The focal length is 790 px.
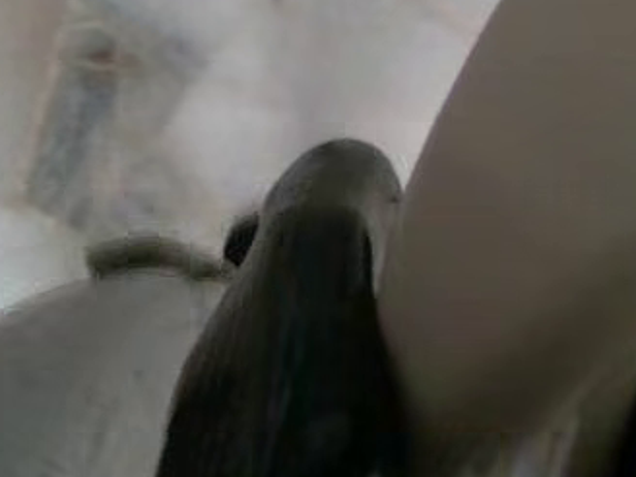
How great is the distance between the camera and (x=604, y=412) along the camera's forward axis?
64mm

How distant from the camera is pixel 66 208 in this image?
2.182 feet

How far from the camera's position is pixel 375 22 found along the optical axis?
60.1 centimetres

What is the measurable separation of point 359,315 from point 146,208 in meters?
0.609

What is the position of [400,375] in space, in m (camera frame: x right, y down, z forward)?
(0.007, 0.011, 0.065)

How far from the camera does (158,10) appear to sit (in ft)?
2.072

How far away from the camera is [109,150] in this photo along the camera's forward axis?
2.140 ft

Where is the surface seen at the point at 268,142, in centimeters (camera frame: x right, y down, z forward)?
(-4.0, -7.8, 62.8)

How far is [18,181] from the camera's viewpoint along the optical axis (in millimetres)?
671

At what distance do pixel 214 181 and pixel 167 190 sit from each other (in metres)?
0.040

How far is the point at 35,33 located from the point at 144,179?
0.503 feet

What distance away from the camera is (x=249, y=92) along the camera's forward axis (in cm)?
62.6

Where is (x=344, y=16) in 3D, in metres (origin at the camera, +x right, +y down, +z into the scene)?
(0.020, -0.177, 0.605)

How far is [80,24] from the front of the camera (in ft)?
2.115

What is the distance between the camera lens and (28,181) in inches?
26.34
